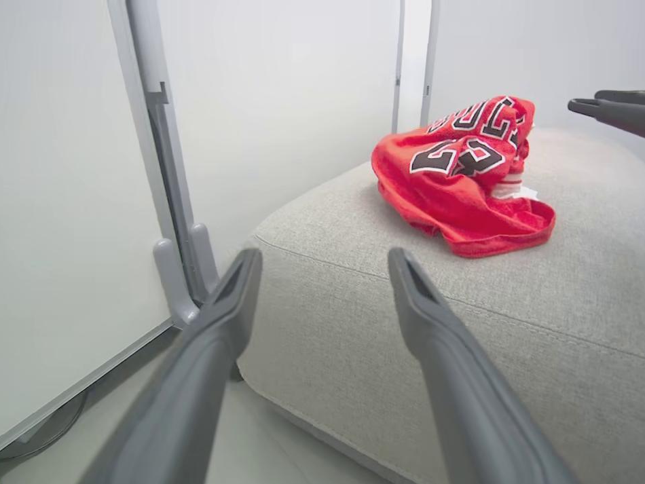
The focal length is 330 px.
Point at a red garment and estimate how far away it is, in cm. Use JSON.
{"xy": [451, 161], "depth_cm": 32.0}
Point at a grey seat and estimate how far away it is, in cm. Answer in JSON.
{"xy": [614, 314], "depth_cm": 24.1}
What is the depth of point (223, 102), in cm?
64.3
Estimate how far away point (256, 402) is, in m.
0.571
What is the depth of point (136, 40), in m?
0.490
